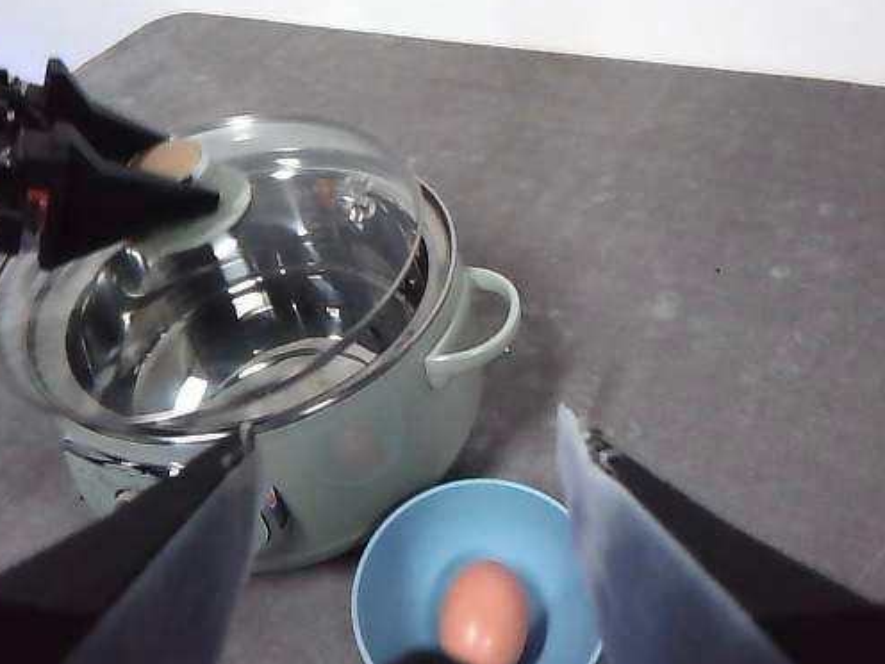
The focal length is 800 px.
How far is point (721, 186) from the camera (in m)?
0.652
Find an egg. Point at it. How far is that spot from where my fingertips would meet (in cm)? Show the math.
Where the fingertips would meet: at (414, 445), depth ≈ 13.4 cm
Egg: at (482, 616), depth ≈ 38.3 cm
Ahead = object depth − fingertip depth = 38.3 − 13.4 = 24.9 cm
Right of the fingertips ≈ 3.2 cm
Down from the fingertips ≈ 12.9 cm
Distance = √(ahead² + right² + down²) = √(24.9² + 3.2² + 12.9²) = 28.2 cm
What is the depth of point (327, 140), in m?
0.497
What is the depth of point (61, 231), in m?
0.382
